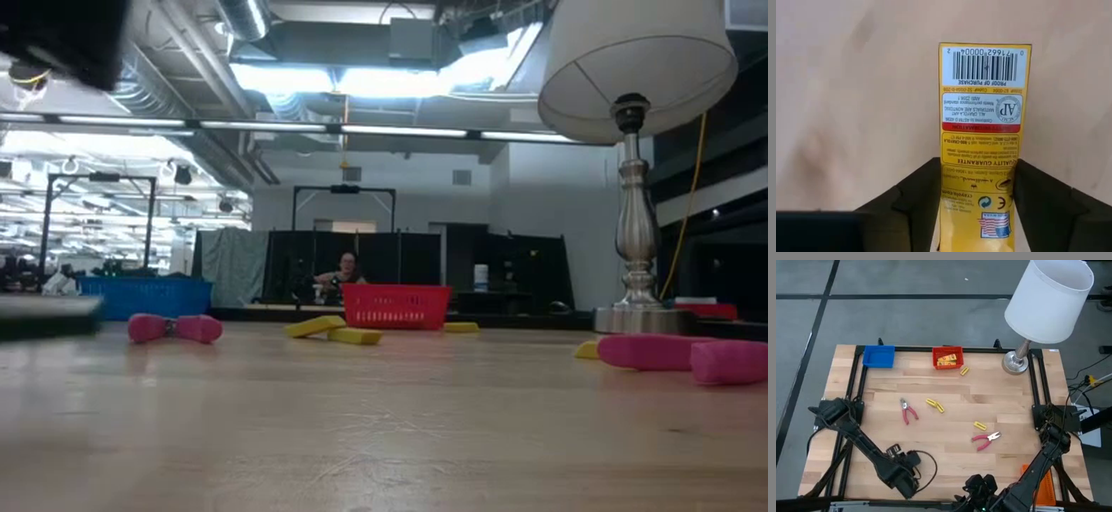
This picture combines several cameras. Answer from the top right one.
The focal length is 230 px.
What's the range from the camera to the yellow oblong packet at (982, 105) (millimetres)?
Roughly 90mm.
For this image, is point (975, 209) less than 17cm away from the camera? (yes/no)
Yes.
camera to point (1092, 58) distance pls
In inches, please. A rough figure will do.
It's about 5in away.
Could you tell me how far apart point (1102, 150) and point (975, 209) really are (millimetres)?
My estimate is 83mm.
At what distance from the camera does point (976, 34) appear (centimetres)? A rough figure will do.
It's 13cm away.
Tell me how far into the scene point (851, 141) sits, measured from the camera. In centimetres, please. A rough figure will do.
I'd estimate 14cm.
